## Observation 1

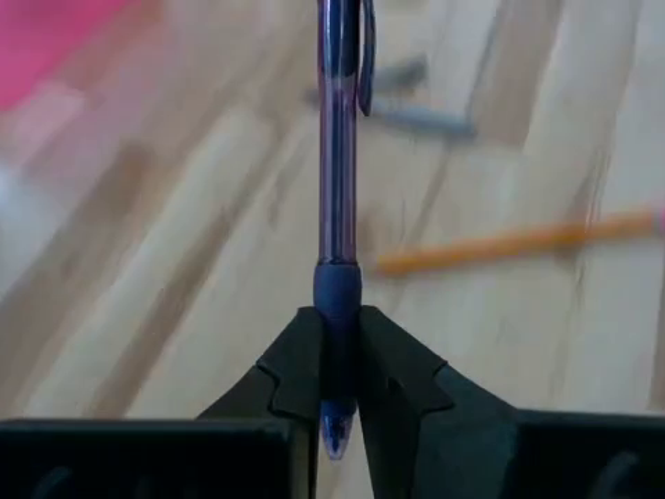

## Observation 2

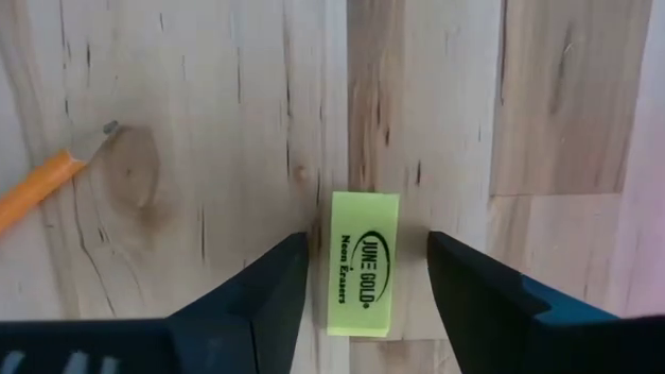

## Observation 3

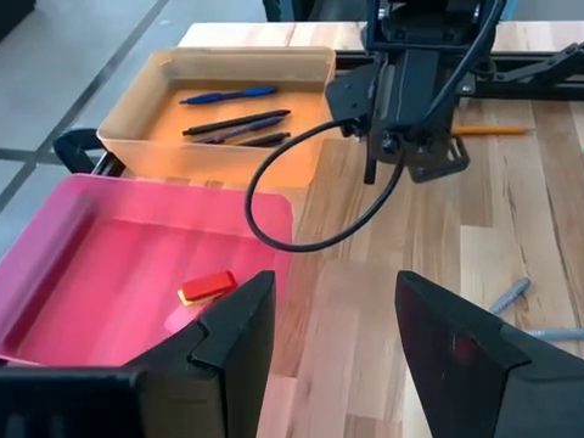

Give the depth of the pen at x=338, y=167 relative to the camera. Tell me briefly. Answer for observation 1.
About 104 millimetres.
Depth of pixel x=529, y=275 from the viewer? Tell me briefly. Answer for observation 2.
It's roughly 106 millimetres from the lens.
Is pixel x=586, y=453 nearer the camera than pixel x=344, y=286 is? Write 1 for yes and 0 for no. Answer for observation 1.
1
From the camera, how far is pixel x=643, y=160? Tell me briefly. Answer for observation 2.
The depth is 101 millimetres.
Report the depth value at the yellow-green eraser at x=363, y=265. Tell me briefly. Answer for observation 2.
Maybe 97 millimetres.
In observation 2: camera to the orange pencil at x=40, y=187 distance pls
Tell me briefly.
94 millimetres.
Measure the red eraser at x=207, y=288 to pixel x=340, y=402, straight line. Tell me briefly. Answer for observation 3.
About 153 millimetres.
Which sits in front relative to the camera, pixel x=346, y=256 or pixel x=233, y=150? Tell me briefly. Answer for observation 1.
The nearer one is pixel x=346, y=256.
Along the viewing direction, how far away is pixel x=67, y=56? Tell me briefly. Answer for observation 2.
I'd say 89 millimetres.
